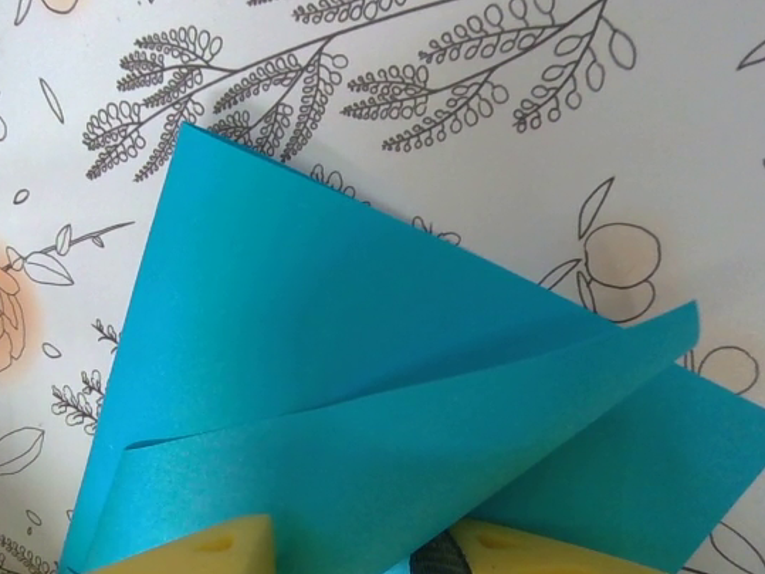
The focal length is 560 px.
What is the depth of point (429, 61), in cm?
7.6
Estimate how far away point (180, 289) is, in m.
0.092
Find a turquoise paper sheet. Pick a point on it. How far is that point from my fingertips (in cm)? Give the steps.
Where the fingertips would meet: at (359, 537), depth ≈ 9.3 cm
Turquoise paper sheet: at (337, 372), depth ≈ 8.5 cm
Ahead = object depth - fingertip depth = 8.5 - 9.3 = -0.8 cm
Right of the fingertips ≈ -0.3 cm
Down from the fingertips ≈ -2.8 cm
Total distance = √(ahead² + right² + down²) = √((-0.8)² + (-0.3)² + (-2.8)²) = 2.9 cm
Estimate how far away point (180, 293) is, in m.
0.092
